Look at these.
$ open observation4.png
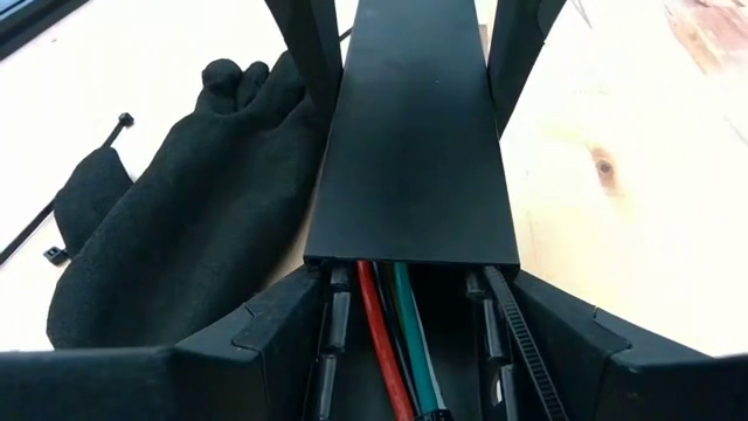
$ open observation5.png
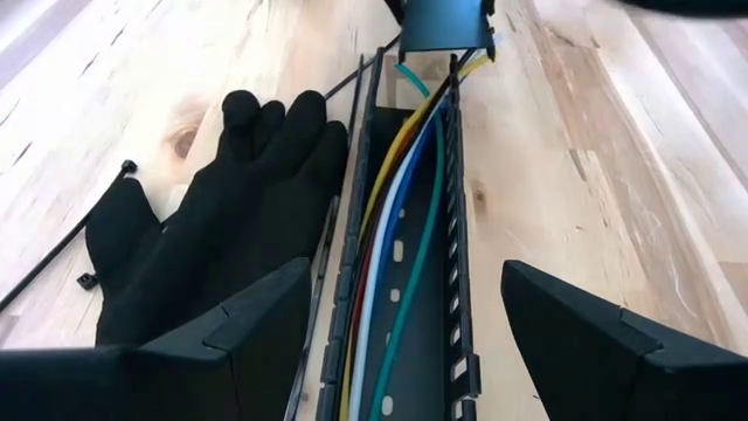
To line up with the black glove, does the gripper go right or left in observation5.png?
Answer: left
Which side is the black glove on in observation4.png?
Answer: left
